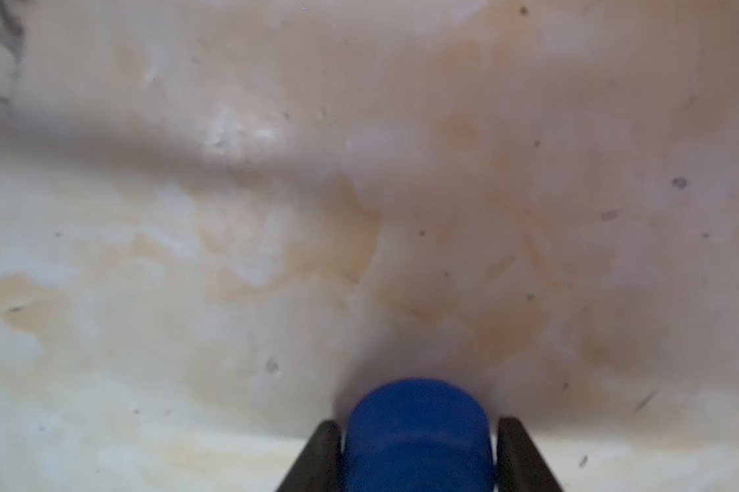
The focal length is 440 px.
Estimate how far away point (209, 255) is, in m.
0.08
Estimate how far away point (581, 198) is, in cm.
7.8
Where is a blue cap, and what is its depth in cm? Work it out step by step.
Location: (417, 477)
Edges: (343, 458), (492, 458)
Span in pixels = 492 − 343 = 149 px
Physical span ≈ 3.0 cm
Depth = focal length × physical span ÷ span in pixels = 440 × 3.0 ÷ 149 = 8.9 cm
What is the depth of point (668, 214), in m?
0.08
